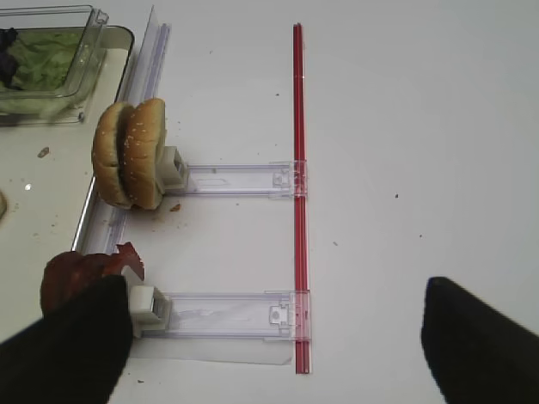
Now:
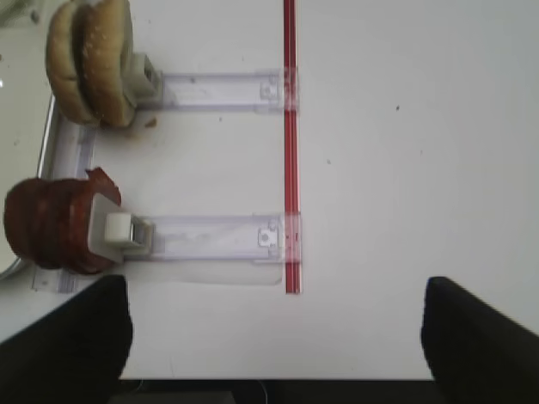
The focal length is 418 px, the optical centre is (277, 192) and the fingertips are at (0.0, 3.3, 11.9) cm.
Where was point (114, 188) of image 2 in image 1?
[140, 263]
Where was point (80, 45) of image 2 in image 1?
[122, 137]
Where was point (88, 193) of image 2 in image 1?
[117, 265]
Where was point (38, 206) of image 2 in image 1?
[72, 276]
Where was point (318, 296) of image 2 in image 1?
[328, 376]
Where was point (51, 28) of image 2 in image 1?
[100, 123]
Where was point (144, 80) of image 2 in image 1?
[173, 169]
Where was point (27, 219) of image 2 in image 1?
[61, 286]
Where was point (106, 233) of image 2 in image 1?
[129, 304]
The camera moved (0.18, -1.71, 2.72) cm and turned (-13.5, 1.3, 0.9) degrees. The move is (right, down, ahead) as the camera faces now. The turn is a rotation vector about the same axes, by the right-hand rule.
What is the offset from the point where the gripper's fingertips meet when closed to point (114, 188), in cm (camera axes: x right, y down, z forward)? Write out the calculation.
Same point in image 1: (140, 263)
Lens distortion: small
Corrected for the turn = (140, 263) rotated by (13.5, -1.3, -0.9) degrees = (132, 166)
Shift in y = 166 − 188 = -22 px
Pixels from centre = 166 − 192 = -26 px
Depth = (focal length × move down − pixels from centre × move ahead) ÷ shift = (418 × (-1.71) − (-26) × 2.72) ÷ (-22) = (-714.78 − (-70.72)) ÷ (-22) = -644.06 ÷ (-22) = 29.3 cm
Right of the camera = (x − centre x) × depth ÷ focal length = (114 − 277) × 29.3 ÷ 418 = -11.4 cm
Down from the camera = (y − centre y) × depth ÷ focal length = (188 − 192) × 29.3 ÷ 418 = -0.3 cm
From the fingertips = (right, down, depth) − fingertips = (-11.4, -0.3, 29.3) − (0.0, 3.3, 11.9) = (-11.4, -3.6, 17.4) cm
Is that point where the fingertips would close? no
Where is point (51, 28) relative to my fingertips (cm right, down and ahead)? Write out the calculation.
Same point in image 1: (100, 123)
Lens distortion: small
Corrected for the turn = (100, 123) rotated by (13.5, -1.3, -0.9) degrees = (74, 18)
Shift in x = 74 − 51 = 23 px
Pixels from centre = 74 − 277 = -203 px
Depth = (focal length × move right − pixels from centre × move ahead) ÷ shift = (418 × 0.18 − (-203) × 2.72) ÷ 23 = (75.24 − (-552.16)) ÷ 23 = 627.4 ÷ 23 = 27.3 cm
Right of the camera ≈ -14.6 cm
Down from the camera ≈ -10.6 cm
From the fingertips = (right, down, depth) − fingertips = (-14.6, -10.6, 27.3) − (0.0, 3.3, 11.9) = (-14.6, -13.9, 15.4) cm
Is that point where the fingertips would close? no
